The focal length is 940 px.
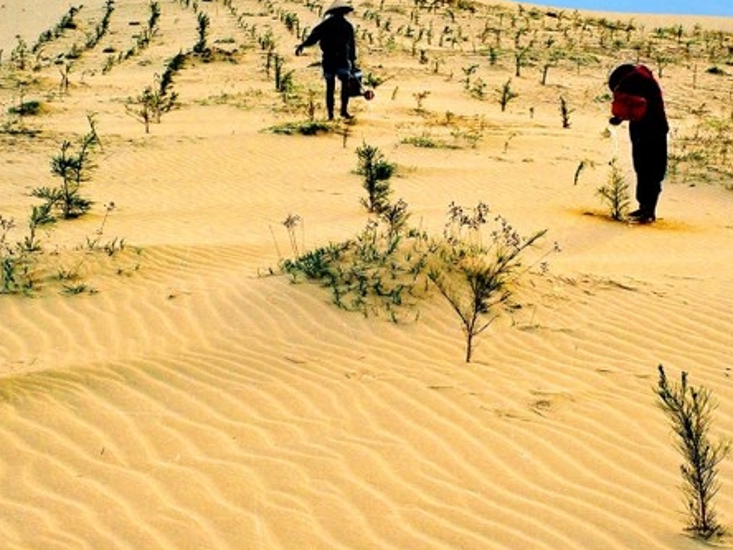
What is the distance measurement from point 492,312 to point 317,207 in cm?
404

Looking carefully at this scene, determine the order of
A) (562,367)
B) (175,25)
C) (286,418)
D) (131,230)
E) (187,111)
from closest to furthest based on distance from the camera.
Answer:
(286,418) → (562,367) → (131,230) → (187,111) → (175,25)

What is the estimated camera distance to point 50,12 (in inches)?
998

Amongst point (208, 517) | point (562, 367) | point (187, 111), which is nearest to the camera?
point (208, 517)

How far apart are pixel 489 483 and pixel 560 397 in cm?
117

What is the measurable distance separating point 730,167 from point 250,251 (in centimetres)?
744

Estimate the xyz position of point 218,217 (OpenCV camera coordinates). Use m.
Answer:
(-1.58, -0.62, 10.04)

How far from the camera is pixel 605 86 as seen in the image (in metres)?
18.7

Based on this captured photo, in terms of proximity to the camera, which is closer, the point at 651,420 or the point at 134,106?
the point at 651,420

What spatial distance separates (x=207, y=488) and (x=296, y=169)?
819 centimetres

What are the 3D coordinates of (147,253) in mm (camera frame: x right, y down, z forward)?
(-1884, -186, 8094)

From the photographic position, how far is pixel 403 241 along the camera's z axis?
7455 mm

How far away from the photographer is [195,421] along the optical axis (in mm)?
4969

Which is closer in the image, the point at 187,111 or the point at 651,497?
the point at 651,497

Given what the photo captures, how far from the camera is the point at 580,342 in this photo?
6.34 meters

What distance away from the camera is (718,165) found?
12711 millimetres

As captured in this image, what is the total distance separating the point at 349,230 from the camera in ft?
29.2

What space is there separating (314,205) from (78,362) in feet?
16.3

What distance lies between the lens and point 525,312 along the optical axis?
6752mm

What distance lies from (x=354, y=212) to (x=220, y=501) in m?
6.07

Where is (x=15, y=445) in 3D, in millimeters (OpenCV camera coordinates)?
(-1732, 839, 4660)

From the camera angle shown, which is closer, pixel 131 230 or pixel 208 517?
pixel 208 517

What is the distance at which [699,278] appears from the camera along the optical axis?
25.9ft
